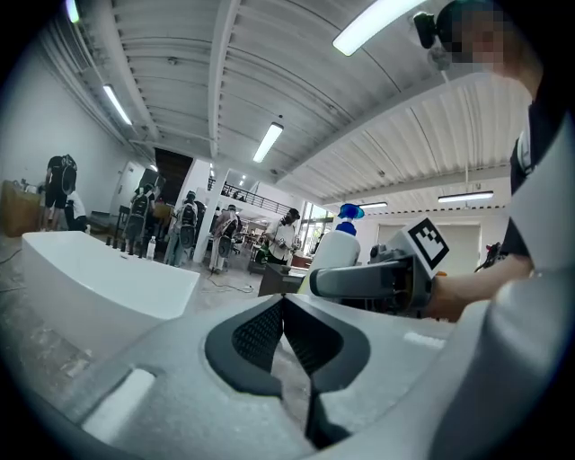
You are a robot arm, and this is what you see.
(1) Which is nearer in depth, the spot at (x=238, y=257) or the spot at (x=287, y=165)?
Solution: spot at (x=287, y=165)
(2) Next, the distance between the spot at (x=368, y=140) and the spot at (x=229, y=130). In feet, please. Leave out the unit.
Solution: 8.4
(3) So how far away from us is the spot at (x=211, y=144) in this picture? In feet, please. Leave out the unit.
Solution: 8.1
(4) Need depth of the spot at (x=373, y=234) from the camera. In feet, please. Leave out the unit.
Solution: 15.3
